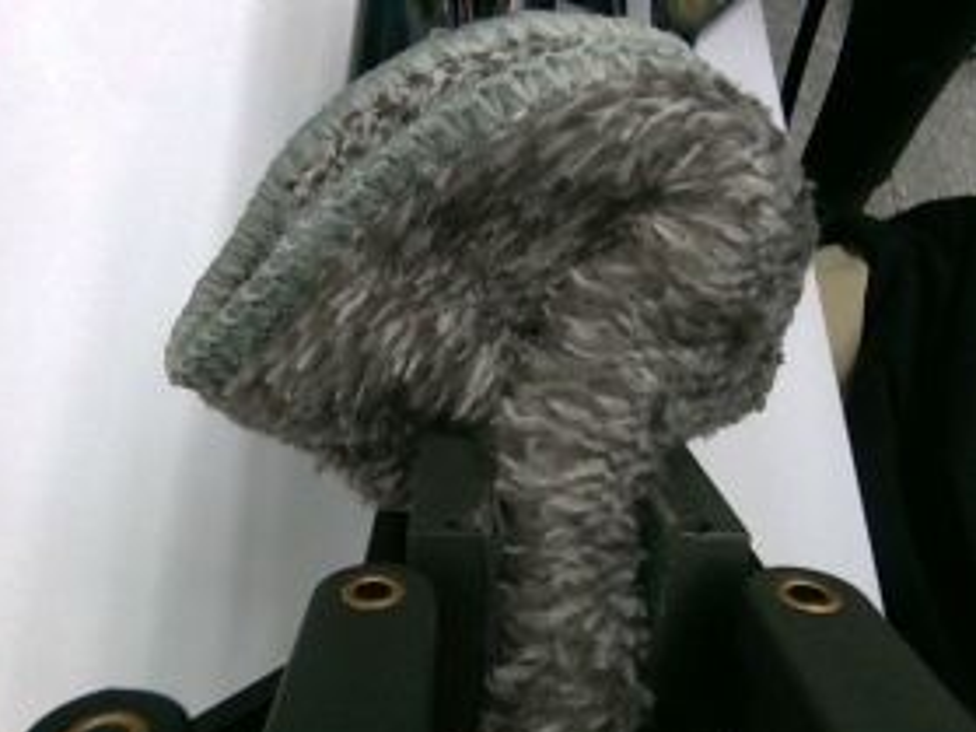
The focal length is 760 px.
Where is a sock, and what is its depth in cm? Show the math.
Pixel: (522, 299)
Endpoints: (170, 372), (667, 449)
Size in the image = √((667 − 170)² + (449 − 372)²) = 503 px
True size ≈ 6.0 cm
Depth = focal length × true size ÷ size in the image = 760 × 6.0 ÷ 503 = 9.1 cm
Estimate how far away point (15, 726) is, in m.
0.187
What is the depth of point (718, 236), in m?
0.084
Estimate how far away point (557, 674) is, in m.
0.079
